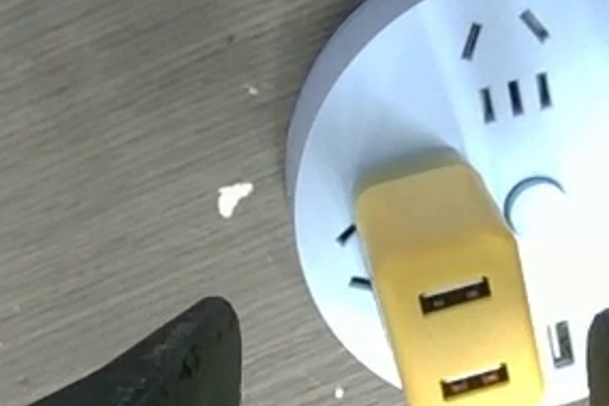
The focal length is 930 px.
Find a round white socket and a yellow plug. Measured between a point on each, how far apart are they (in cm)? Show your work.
Round white socket: at (522, 60), depth: about 19.4 cm
Yellow plug: at (447, 274), depth: about 15.9 cm
Difference in the image plane: about 4.6 cm
Depth difference = 19.4 - 15.9 = 3.5 cm
Distance = sqrt(difference in the image plane^2 + depth difference^2) = sqrt(4.6^2 + 3.5^2) = 5.8 cm
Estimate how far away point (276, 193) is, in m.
0.23
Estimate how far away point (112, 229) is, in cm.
22.3
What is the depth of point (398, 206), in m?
0.17
